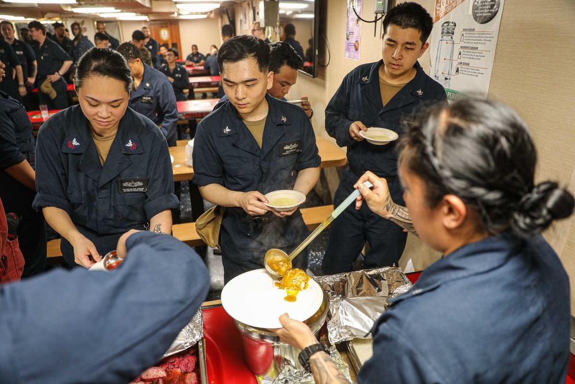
[request] Quick one: the bowl of soup at 284,200 or the white ceramic plate at 267,300, which is bigger? Answer in JSON.
[reply] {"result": "white ceramic plate"}
[request] How far from the camera would you say the metal ladle at 285,258 is? Report lengths in mm. Roughly is fine. Answer in JSON.
[reply] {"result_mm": 1236}
[request] Looking at the picture, what's the actual width of the stainless steel pot at 274,349? Report lengths in mm. Roughly is fine. Answer in JSON.
[reply] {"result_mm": 224}
[request] camera to the bowl of soup at 284,200 distance pls
Report lengths in mm. Roughly is fine. Answer in JSON.
[reply] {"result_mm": 1447}
